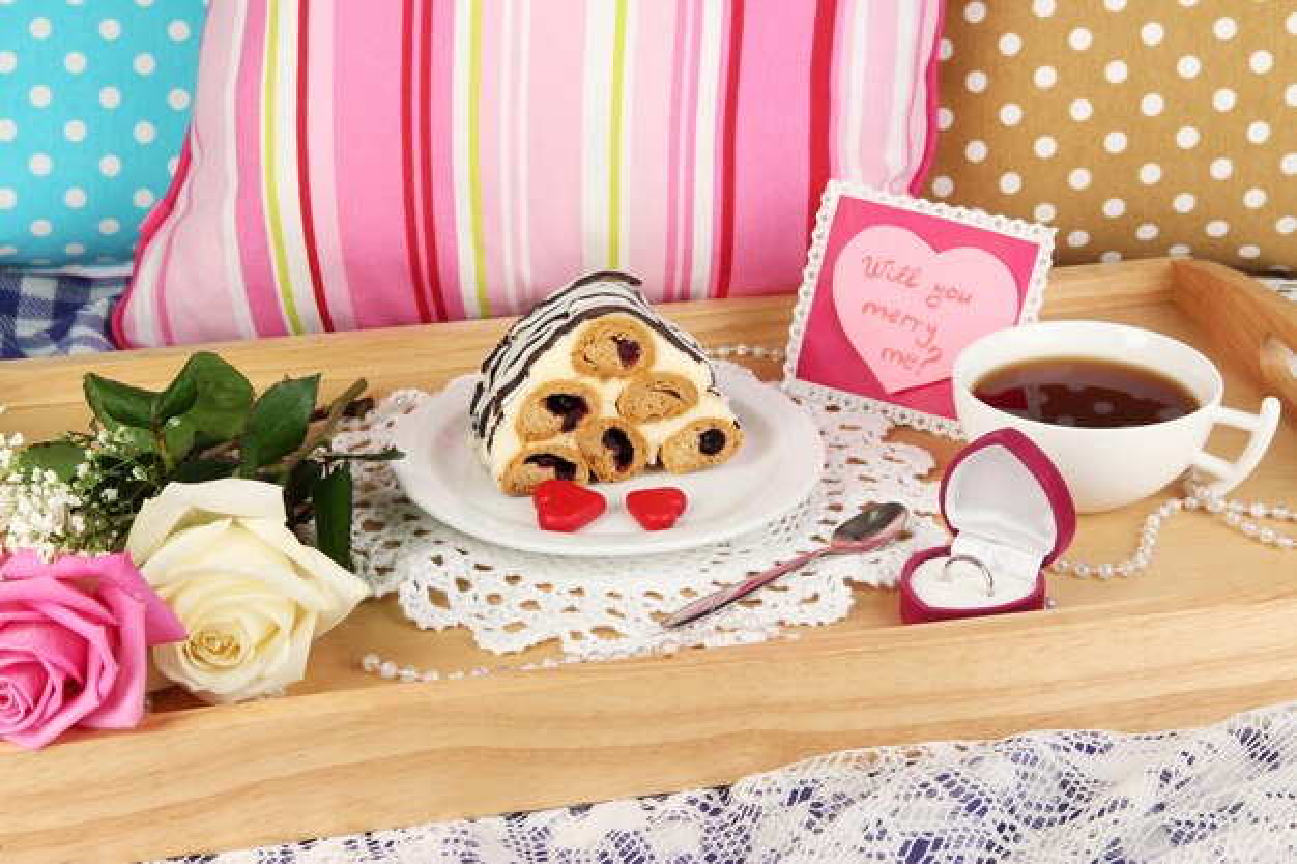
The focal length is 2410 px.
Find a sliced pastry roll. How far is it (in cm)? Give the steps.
Location: (597, 392)
Endpoints: (473, 398), (713, 386)
Apparent size = sqrt((713 - 473)**2 + (398 - 386)**2) = 240 px
Actual size ~ 10.7 cm
Depth = focal length * actual size / apparent size = 2410 * 10.7 / 240 = 107.4 cm
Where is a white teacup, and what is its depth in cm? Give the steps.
Location: (1121, 446)
Endpoints: (956, 367), (1262, 454)
Apparent size = sqrt((1262 - 956)**2 + (454 - 367)**2) = 318 px
Actual size ~ 13.7 cm
Depth = focal length * actual size / apparent size = 2410 * 13.7 / 318 = 103.8 cm
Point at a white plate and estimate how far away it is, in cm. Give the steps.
Location: (616, 531)
Endpoints: (400, 481), (819, 473)
Apparent size = sqrt((819 - 400)**2 + (481 - 473)**2) = 419 px
Actual size ~ 18.6 cm
Depth = focal length * actual size / apparent size = 2410 * 18.6 / 419 = 107.0 cm
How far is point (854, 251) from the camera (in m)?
1.155
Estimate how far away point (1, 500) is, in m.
0.951
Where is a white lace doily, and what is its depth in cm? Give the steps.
Location: (635, 583)
Endpoints: (357, 570), (945, 537)
Apparent size = sqrt((945 - 357)**2 + (570 - 537)**2) = 589 px
Actual size ~ 24.8 cm
Depth = focal length * actual size / apparent size = 2410 * 24.8 / 589 = 101.5 cm
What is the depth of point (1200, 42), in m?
1.289
